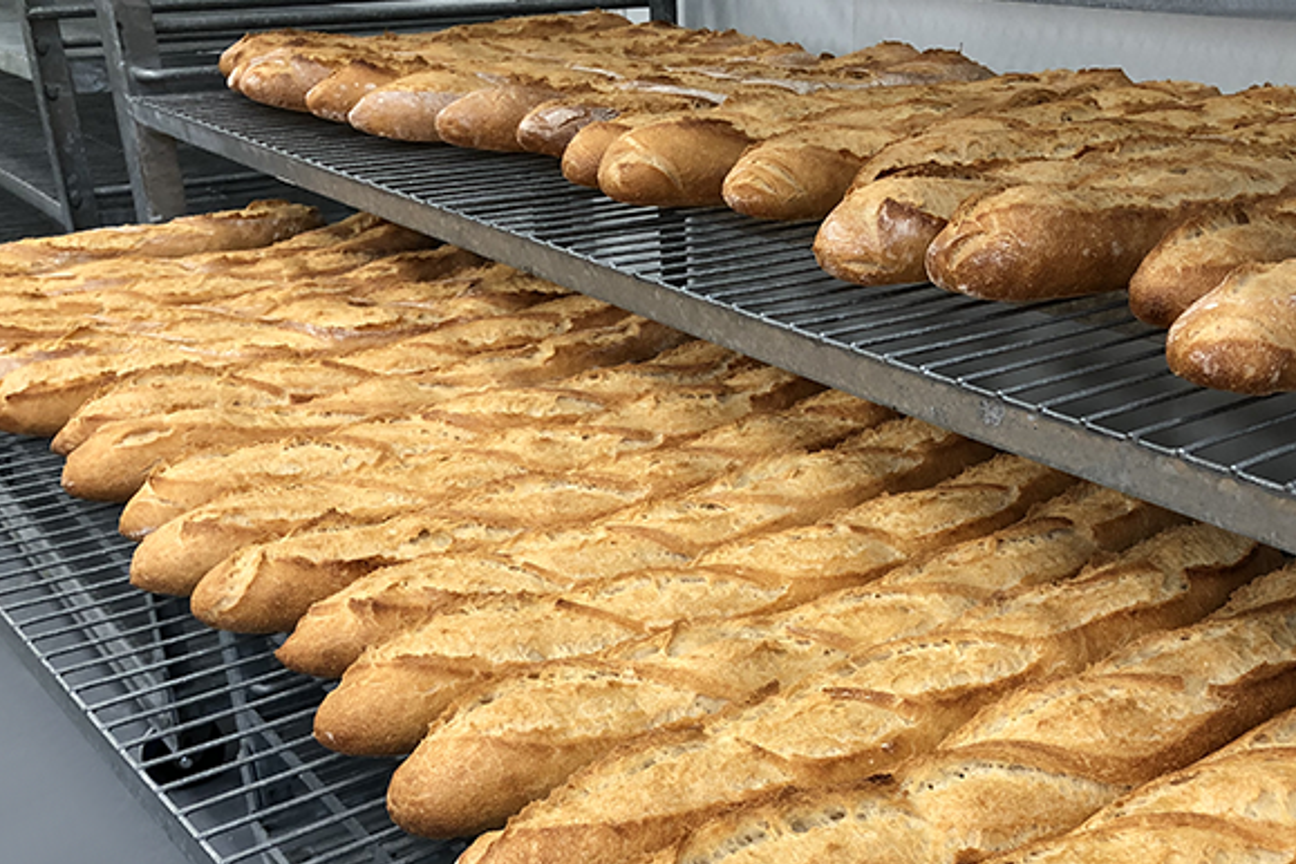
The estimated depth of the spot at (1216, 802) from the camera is 79.0 centimeters.
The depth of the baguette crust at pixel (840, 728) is 85.8 centimeters.
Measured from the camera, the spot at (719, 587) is 97.1 centimeters away.
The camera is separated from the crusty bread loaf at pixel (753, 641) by 92.0 centimeters.
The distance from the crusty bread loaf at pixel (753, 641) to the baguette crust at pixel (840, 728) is 8.0 centimeters.
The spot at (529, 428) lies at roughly 115.4 centimeters from the camera.
